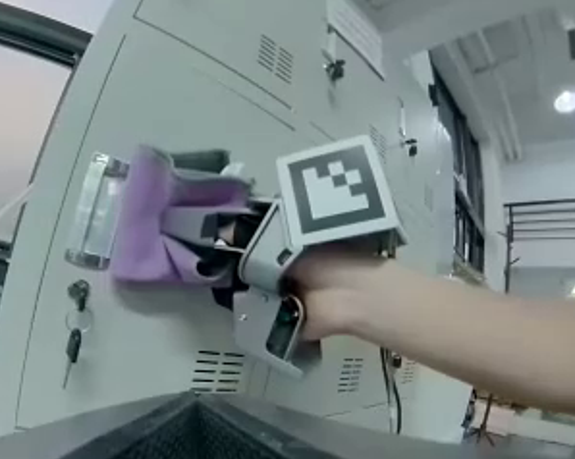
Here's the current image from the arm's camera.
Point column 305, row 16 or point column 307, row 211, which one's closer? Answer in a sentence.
Of point column 307, row 211 and point column 305, row 16, the lower depth value goes to point column 307, row 211.
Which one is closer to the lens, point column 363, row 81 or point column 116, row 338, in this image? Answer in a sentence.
Of point column 363, row 81 and point column 116, row 338, the camera is closer to point column 116, row 338.
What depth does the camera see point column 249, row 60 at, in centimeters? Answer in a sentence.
The distance between the lens and point column 249, row 60 is 38.4 centimetres.
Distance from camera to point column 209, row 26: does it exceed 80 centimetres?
no
